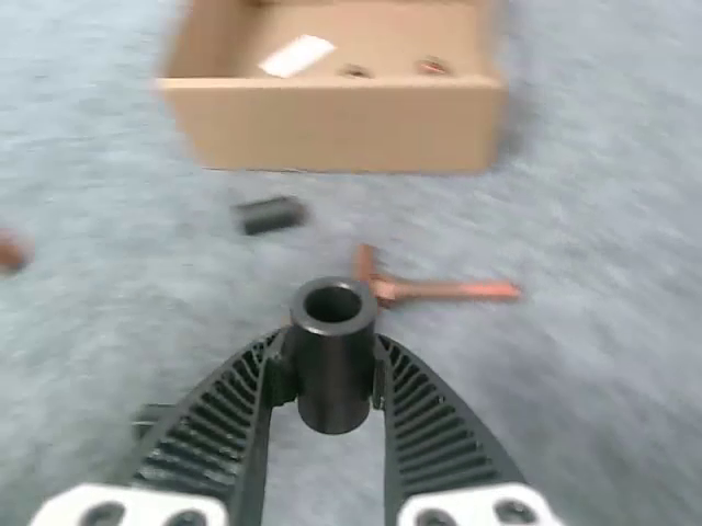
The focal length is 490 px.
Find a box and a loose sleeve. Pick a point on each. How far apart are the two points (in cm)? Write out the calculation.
Box: pixel (328, 119), depth ≈ 27.9 cm
Loose sleeve: pixel (270, 216), depth ≈ 28.6 cm
Difference in the image plane ≈ 6.4 cm
Depth difference = 28.6 - 27.9 = 0.7 cm
Distance = sqrt(difference in the image plane^2 + depth difference^2) = sqrt(6.4^2 + 0.7^2) = 6.4 cm
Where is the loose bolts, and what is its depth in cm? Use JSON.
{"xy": [439, 290], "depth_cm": 25.7}
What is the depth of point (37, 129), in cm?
36.3
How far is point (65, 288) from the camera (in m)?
0.288
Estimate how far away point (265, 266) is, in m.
0.285
